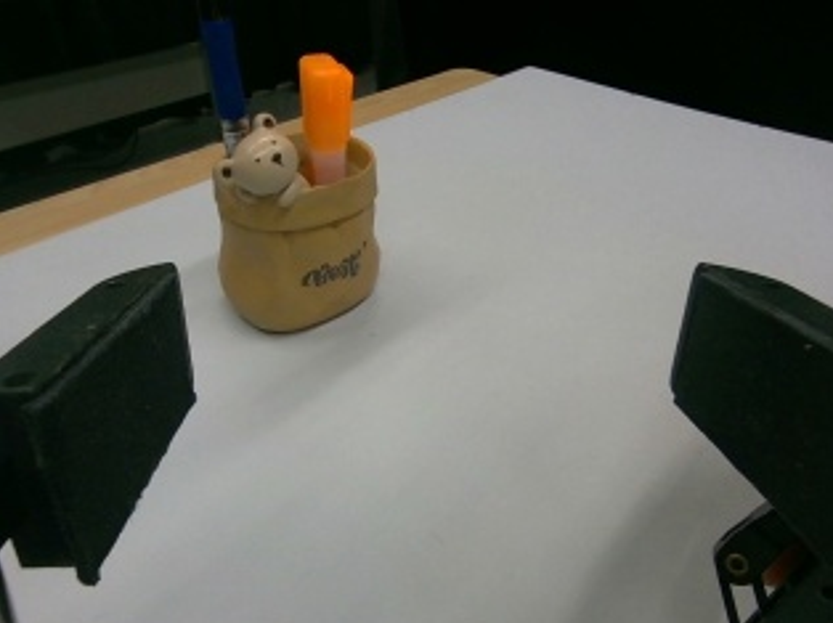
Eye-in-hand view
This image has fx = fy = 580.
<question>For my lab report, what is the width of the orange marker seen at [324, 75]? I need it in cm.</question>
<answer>2.1 centimeters</answer>
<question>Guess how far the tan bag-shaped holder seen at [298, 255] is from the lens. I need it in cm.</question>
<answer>26.8 centimeters</answer>
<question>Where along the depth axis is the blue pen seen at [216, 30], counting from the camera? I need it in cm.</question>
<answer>21.7 centimeters</answer>
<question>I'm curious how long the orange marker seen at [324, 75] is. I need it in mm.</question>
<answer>54 millimeters</answer>
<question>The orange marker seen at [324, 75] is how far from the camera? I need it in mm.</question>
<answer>236 millimeters</answer>
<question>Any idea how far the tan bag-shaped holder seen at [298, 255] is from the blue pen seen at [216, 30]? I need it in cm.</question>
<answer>9.8 centimeters</answer>
